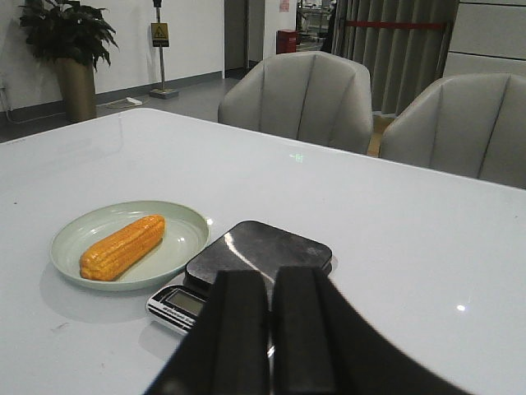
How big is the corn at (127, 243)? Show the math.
Actual size ≈ 12.9 cm
Opposite edges: (82, 277), (163, 218)
Size in pixels = √((163 - 82)² + (277 - 218)²) = 100 px
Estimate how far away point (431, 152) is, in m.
1.09
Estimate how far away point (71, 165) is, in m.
0.80
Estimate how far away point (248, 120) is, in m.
1.28
